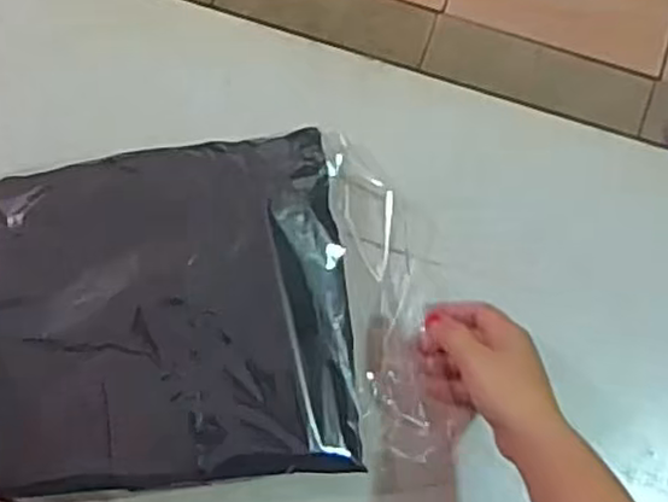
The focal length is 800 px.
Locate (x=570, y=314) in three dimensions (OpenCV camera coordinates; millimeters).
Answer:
(194, 56, 719)

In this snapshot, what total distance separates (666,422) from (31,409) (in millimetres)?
497

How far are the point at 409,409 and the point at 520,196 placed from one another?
0.213 meters

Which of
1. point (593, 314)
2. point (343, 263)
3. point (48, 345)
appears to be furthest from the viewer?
point (593, 314)

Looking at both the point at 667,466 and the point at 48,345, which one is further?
the point at 667,466

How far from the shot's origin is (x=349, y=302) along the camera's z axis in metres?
0.644

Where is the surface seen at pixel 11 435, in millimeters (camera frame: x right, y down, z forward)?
(-242, 138, 567)

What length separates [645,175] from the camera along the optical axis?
72.1 centimetres

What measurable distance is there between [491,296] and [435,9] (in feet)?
3.150

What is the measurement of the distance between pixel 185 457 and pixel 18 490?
0.130 m

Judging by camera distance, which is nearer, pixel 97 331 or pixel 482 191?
pixel 97 331

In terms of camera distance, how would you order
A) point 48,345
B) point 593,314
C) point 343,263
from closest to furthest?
point 48,345 < point 343,263 < point 593,314

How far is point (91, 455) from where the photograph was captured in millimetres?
582

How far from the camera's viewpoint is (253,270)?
61.9 centimetres

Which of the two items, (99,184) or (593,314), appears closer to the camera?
(99,184)

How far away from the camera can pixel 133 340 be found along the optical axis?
60.0 cm

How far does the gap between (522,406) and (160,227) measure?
289mm

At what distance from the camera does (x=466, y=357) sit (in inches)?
22.98

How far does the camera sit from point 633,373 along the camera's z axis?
27.61 inches

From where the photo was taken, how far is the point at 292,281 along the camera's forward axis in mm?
618

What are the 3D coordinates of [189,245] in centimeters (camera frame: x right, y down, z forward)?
(-11.2, -0.4, 61.5)

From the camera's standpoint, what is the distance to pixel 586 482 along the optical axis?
0.504 metres
